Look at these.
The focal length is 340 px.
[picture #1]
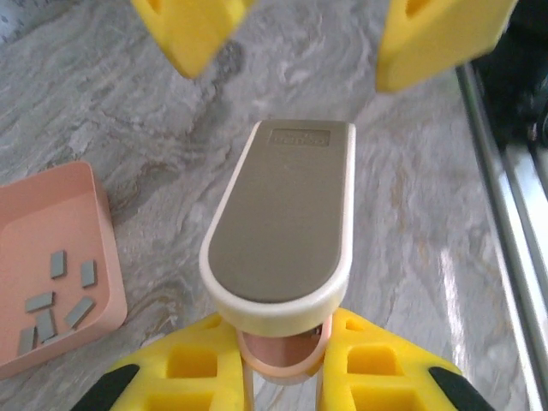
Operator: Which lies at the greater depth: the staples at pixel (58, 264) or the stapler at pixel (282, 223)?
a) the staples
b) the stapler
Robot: a
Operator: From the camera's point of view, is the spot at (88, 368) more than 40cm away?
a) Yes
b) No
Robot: b
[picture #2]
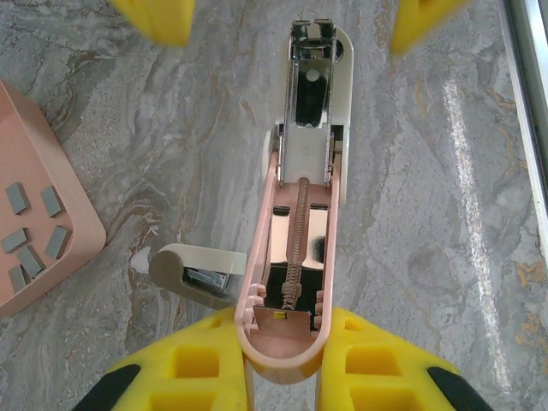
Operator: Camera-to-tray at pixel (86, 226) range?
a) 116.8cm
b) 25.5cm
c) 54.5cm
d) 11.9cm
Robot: b
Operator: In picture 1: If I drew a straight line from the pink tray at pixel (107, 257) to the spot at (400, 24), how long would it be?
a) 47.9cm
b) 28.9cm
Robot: b
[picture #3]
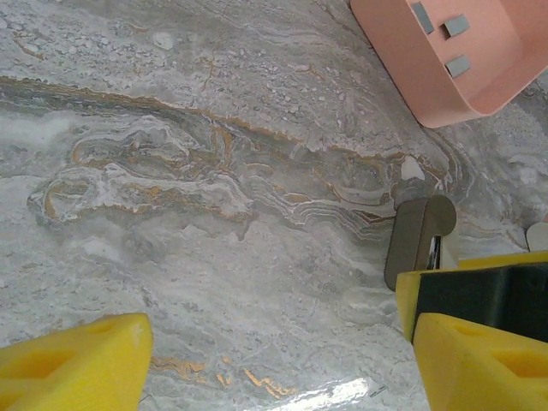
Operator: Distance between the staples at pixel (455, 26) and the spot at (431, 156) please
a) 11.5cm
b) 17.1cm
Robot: a
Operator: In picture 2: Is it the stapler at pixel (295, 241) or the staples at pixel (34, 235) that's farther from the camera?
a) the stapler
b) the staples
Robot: b
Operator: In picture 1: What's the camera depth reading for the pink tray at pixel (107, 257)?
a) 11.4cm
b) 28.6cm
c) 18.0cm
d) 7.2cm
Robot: b
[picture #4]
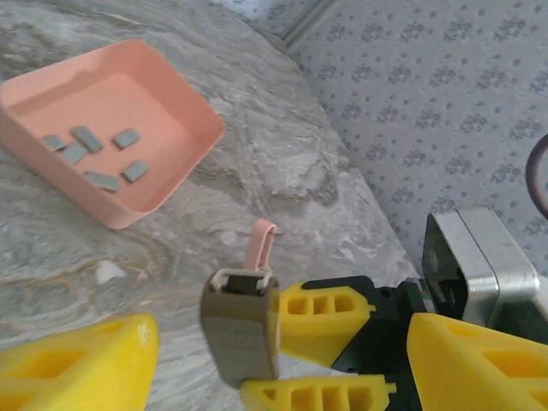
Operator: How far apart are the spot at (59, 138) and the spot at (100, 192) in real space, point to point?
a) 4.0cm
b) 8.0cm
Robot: b
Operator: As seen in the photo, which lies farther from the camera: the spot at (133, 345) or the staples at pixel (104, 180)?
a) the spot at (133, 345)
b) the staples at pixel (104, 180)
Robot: b
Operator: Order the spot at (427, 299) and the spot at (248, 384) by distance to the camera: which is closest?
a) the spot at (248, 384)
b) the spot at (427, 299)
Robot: a
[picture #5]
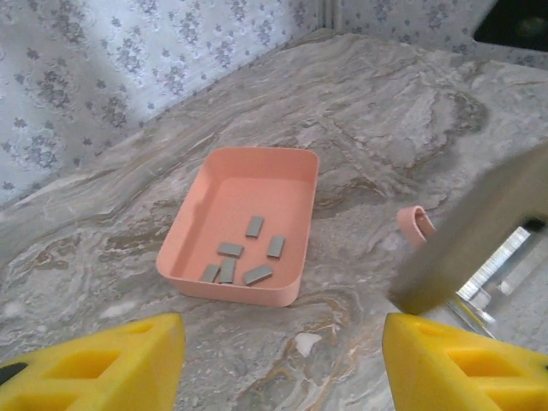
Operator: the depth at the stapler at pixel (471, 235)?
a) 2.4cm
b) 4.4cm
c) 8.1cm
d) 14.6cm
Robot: c
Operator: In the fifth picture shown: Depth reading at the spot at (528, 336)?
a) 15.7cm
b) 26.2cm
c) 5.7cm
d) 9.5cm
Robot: b
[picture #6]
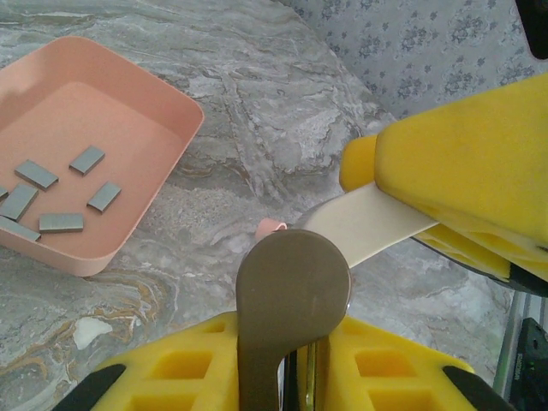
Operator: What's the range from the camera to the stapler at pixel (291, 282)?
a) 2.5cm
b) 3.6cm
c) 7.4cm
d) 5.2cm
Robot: c
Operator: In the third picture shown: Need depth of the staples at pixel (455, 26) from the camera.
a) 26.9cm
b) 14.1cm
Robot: a
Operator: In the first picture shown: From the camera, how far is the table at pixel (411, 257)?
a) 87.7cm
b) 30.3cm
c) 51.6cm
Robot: b
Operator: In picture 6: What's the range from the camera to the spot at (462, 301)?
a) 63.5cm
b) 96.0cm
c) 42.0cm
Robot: c
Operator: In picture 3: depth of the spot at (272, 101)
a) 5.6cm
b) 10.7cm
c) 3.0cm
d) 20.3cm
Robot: d
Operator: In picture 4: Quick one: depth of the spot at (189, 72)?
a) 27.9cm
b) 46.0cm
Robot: b
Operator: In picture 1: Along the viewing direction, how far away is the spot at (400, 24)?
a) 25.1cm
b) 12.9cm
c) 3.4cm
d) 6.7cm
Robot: d
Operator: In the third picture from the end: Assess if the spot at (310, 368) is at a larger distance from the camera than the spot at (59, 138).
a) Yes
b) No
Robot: a
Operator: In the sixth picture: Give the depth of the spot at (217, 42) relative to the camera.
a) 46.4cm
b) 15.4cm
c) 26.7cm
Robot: a
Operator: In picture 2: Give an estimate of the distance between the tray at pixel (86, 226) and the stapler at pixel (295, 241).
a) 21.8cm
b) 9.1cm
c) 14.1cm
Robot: a
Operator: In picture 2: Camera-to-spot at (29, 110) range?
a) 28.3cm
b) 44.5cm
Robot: a
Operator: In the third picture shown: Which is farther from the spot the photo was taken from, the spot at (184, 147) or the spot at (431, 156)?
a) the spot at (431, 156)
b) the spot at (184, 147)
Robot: a
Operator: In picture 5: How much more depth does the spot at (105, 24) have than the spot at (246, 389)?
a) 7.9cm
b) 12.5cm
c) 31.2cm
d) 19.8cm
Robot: d
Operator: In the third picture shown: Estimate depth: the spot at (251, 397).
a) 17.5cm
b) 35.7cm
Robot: a
